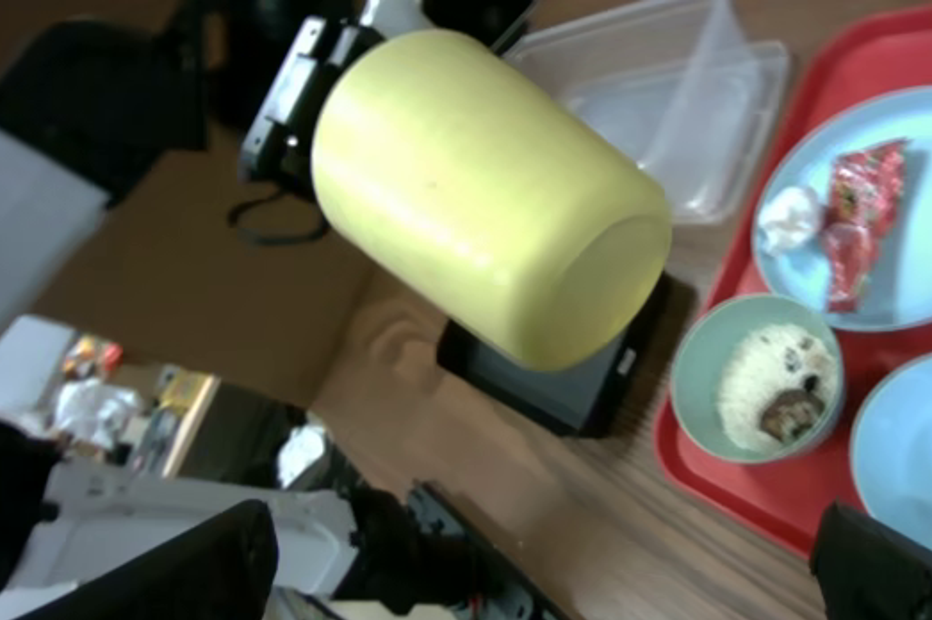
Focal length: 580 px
Prompt: Gripper fixed: must the red wrapper move left to align with it?
(1) No
(2) Yes
Response: (2)

Prompt: State whether the tissue wad appears to the right or left of the fingertips in the image.
(1) right
(2) left
Response: (1)

Prompt: Does a 24 inches forward stroke of the gripper leave the fingertips short of the red wrapper?
(1) Yes
(2) No
Response: (2)

